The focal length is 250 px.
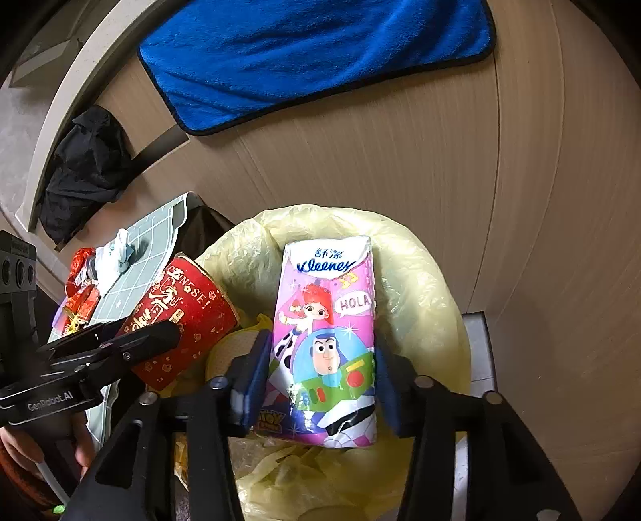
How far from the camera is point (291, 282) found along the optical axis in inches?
4.50

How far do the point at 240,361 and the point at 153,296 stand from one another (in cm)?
8.9

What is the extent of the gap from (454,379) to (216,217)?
0.35 metres

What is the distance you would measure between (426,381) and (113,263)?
40.4 cm

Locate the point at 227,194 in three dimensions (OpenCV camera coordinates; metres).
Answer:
(-0.126, -0.105, 0.312)

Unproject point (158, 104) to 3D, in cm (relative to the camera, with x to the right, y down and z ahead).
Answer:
(-19.8, -20.5, 20.3)

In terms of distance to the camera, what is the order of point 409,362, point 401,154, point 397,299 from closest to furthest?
point 409,362, point 397,299, point 401,154

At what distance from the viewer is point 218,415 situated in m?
0.06

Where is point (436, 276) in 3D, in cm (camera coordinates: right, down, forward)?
(6.3, 0.3, 12.3)

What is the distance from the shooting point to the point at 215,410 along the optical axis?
6.2 cm

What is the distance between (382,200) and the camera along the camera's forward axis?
11.62 inches

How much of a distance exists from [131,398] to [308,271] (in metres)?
0.21

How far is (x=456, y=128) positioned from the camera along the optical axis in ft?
0.66

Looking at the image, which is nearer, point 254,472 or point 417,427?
point 417,427

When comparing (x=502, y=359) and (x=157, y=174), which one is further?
(x=502, y=359)

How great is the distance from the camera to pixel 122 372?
95 mm

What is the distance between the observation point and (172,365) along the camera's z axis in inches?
5.12

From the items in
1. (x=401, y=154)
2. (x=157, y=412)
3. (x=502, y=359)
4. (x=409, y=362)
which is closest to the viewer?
(x=157, y=412)

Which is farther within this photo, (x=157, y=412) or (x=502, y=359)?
(x=502, y=359)

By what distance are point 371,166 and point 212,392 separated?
26.6cm

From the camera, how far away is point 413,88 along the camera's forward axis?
0.589ft

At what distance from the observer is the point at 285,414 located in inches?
3.53

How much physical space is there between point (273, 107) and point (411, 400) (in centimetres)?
26.2
